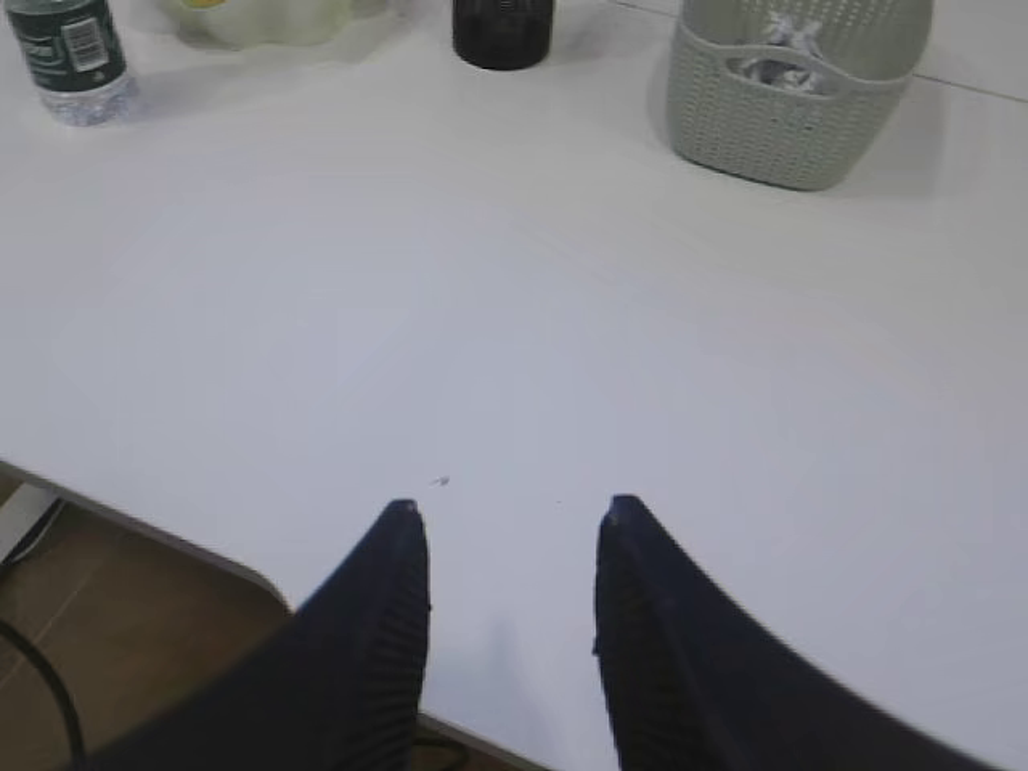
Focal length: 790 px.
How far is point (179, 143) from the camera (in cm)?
54.1
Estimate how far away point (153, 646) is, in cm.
104.0
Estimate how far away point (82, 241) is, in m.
0.476
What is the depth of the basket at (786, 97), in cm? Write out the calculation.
True span ≈ 14.1 cm
Edge pixels: (667, 95), (903, 95)
Span in pixels = 903 − 667 = 236 px
Depth = focal length × true span / span in pixels = 790 × 14.1 / 236 = 47.2 cm
